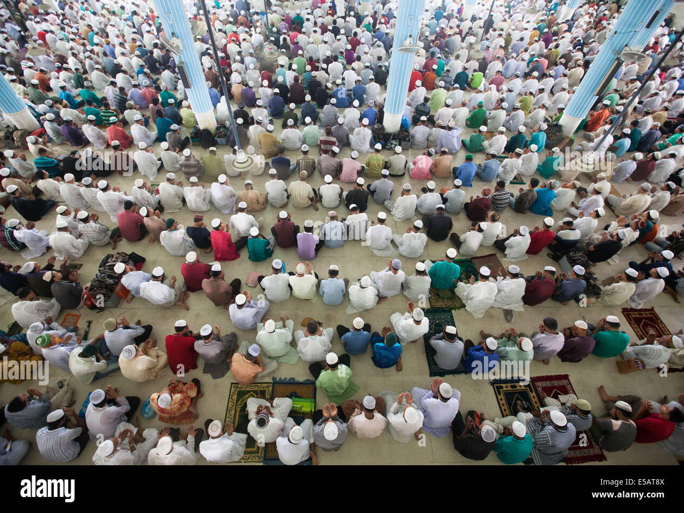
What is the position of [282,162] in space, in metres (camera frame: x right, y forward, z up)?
(-1.28, 7.38, 2.03)

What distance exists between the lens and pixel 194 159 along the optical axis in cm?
732

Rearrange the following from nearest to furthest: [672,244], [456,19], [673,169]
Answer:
1. [672,244]
2. [673,169]
3. [456,19]

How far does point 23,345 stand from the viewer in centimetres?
469

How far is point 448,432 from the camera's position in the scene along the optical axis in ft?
14.1

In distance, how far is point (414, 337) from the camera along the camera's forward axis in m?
4.85

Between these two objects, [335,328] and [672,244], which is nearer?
[335,328]

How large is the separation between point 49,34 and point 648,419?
767 inches

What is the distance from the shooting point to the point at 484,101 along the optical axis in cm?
990

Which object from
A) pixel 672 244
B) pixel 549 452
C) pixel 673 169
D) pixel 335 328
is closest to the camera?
pixel 549 452

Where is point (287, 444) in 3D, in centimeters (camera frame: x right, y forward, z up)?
(-59, 370, -203)

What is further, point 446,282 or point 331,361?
point 446,282

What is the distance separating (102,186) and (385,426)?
6.28 m

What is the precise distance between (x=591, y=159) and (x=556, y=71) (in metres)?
5.04

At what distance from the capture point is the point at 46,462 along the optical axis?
4120 millimetres

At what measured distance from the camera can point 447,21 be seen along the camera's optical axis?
14.8 m

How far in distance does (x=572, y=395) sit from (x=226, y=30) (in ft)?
51.1

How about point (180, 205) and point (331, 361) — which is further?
point (180, 205)

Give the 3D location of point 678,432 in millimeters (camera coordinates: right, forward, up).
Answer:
(4157, 4218, -2175)

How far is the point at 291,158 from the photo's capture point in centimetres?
844

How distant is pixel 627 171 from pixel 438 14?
11840 millimetres

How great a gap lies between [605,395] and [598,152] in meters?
5.88

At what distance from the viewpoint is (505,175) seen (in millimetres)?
7751
